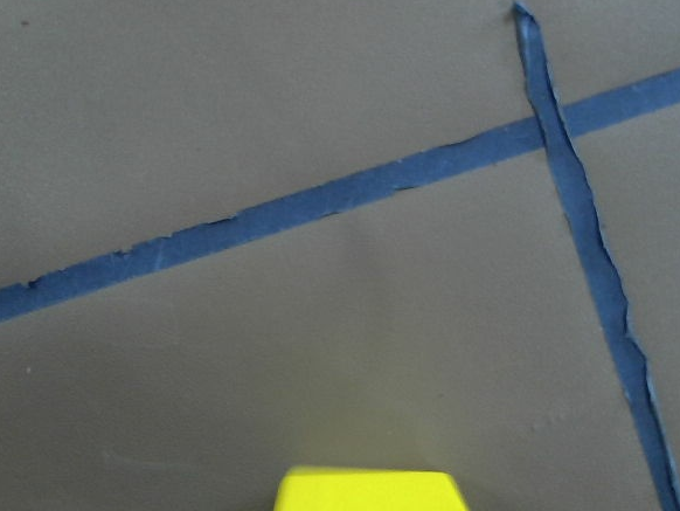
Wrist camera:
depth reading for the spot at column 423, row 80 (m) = 0.16
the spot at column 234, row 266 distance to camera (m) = 0.16
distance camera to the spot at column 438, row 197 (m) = 0.16
